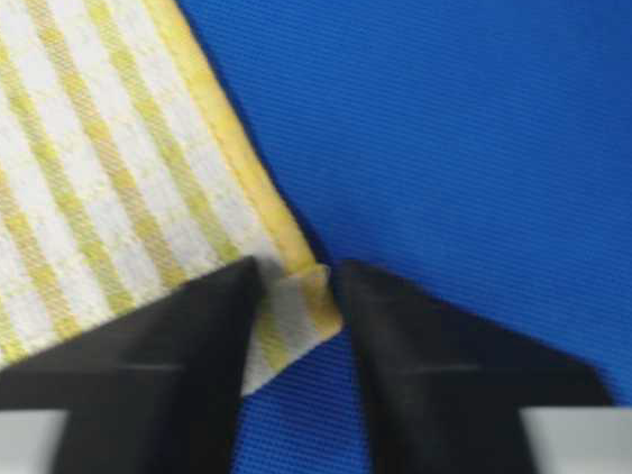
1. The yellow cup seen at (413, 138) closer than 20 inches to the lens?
The camera can't see the yellow cup from here.
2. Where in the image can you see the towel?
(58, 173)
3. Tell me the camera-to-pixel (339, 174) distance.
6.9 inches
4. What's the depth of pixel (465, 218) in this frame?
6.9 inches
